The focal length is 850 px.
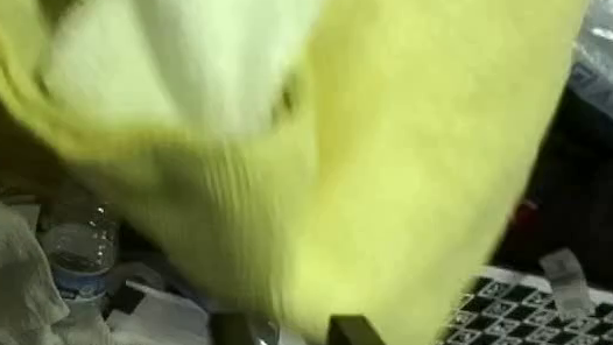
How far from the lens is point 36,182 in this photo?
28.25 inches

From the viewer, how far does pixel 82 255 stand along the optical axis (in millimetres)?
706

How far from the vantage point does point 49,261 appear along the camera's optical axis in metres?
0.689

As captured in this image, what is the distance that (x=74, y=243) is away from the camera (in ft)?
2.314

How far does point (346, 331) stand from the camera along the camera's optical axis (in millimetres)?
161

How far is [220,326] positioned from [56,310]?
1.910ft

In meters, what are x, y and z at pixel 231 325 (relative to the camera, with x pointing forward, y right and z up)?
(0.158, -0.014, -0.029)

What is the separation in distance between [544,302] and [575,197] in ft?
0.280

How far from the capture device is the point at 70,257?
0.703 metres

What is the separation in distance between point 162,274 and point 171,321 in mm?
51

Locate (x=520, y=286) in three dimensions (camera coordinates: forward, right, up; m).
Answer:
(0.623, 0.143, -0.079)

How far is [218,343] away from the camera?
0.154 m

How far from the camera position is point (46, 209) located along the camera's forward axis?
0.712 metres

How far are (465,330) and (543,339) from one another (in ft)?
0.210

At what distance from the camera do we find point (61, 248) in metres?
0.701

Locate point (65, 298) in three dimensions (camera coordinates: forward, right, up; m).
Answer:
(0.701, -0.203, -0.107)
